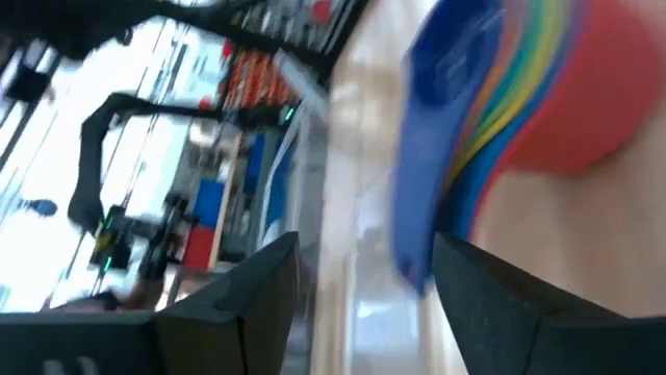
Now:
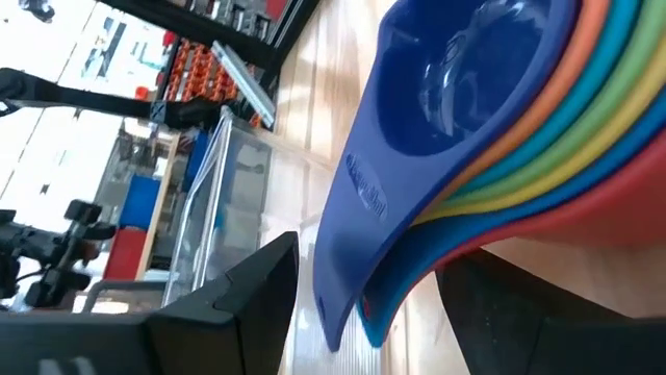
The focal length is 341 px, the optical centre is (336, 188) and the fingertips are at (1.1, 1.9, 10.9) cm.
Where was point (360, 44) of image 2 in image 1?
[400, 40]
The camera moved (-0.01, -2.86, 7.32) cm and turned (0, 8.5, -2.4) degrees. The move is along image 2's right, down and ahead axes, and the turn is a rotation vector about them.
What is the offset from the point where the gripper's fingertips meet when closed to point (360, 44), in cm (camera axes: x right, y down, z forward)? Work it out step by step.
Same point in image 1: (400, 40)
Lens distortion: small
With the camera's turn undone = (400, 40) rotated by (0, -8.5, 2.4) degrees = (355, 44)
Parallax in x = 355 - 360 = -5 px, too small to triangulate
Estimated depth ≈ 30.6 cm
Right of the camera ≈ 2.2 cm
Down from the camera ≈ -13.1 cm
Offset = (right, down, depth) - fingertips = (2.2, -13.1, 30.6) - (1.1, 1.9, 10.9) = (1.1, -15.0, 19.7) cm
Between the fingers? no
